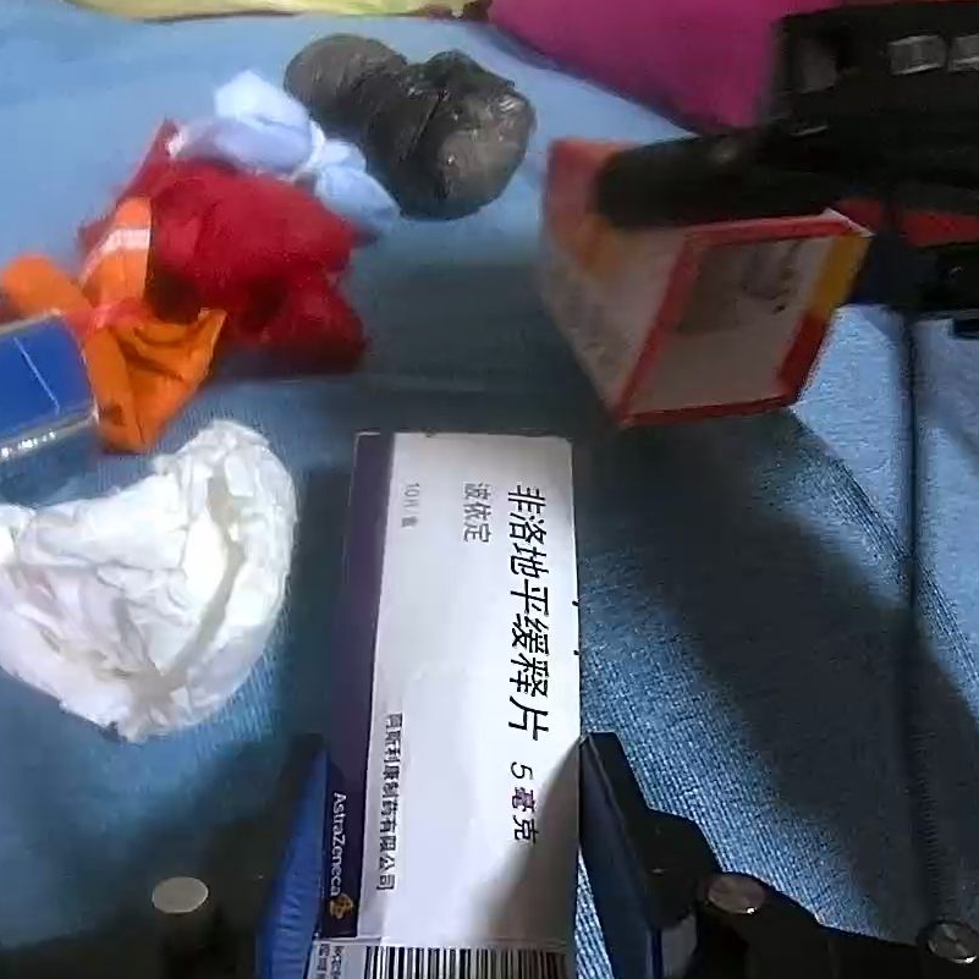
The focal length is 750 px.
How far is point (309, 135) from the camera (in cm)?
20.2
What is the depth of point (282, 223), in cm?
17.6
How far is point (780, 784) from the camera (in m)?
0.142
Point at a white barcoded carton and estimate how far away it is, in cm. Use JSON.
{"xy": [445, 967], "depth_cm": 8.6}
